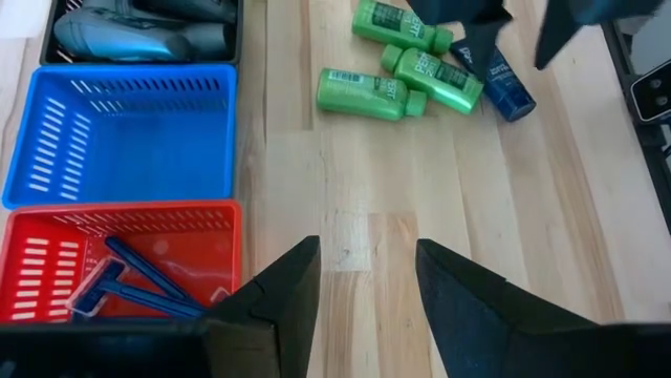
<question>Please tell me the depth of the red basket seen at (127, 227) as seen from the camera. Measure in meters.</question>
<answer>Roughly 0.263 meters.</answer>
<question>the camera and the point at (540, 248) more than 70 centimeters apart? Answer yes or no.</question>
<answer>No.</answer>
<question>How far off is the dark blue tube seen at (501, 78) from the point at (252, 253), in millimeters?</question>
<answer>Just about 276 millimeters.</answer>
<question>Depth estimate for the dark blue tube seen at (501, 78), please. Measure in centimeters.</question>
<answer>That's 31.5 centimeters.</answer>
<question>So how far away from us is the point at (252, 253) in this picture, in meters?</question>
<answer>It's about 0.283 meters away.</answer>
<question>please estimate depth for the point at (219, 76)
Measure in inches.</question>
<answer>Roughly 10.7 inches from the viewpoint.</answer>
